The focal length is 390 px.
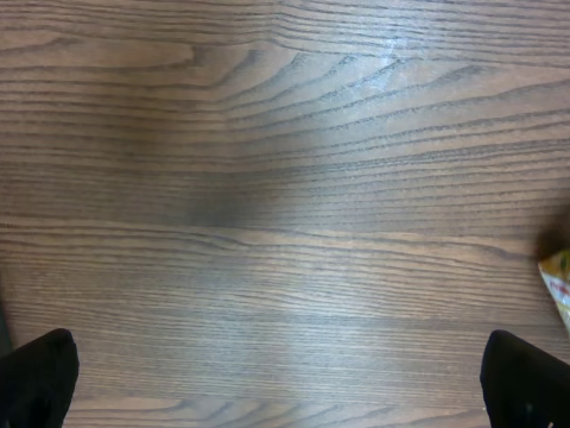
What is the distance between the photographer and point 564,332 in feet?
1.060

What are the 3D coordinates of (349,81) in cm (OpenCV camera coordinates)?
(4.2, -8.7, 25.4)

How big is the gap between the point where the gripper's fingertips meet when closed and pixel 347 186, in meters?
0.196

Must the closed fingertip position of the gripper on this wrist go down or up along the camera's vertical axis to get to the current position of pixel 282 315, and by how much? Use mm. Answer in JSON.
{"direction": "down", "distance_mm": 48}

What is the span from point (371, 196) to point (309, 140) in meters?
0.061

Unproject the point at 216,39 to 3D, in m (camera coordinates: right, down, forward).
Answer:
(-0.044, -0.110, 0.243)

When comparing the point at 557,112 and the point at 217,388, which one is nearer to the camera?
the point at 557,112

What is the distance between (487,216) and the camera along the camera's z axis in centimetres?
28.8

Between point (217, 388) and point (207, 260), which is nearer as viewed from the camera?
point (207, 260)

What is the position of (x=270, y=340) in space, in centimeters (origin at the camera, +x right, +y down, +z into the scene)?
(-1.3, 10.5, 31.8)

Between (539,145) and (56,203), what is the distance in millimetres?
346

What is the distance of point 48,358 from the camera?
8.3 centimetres

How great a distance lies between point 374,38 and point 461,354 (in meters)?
0.261

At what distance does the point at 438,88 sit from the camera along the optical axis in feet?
0.843

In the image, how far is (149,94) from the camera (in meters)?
0.253

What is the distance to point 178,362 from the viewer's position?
323 mm

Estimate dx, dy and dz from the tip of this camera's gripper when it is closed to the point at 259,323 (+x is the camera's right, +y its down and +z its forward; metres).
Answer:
(-0.017, 0.055, 0.218)

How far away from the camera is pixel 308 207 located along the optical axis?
28.2cm

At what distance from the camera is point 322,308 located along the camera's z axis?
0.310 metres

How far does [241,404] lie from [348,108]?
265 millimetres

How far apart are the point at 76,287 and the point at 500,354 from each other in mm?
302

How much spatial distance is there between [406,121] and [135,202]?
199 millimetres

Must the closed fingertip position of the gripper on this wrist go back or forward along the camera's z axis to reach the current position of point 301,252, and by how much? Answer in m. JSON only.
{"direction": "forward", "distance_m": 0.198}

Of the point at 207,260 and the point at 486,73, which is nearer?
the point at 486,73

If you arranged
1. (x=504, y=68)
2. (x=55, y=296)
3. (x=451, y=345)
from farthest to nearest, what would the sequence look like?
1. (x=451, y=345)
2. (x=55, y=296)
3. (x=504, y=68)

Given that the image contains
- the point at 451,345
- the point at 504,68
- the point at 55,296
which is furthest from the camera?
the point at 451,345

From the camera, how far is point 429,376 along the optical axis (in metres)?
0.334
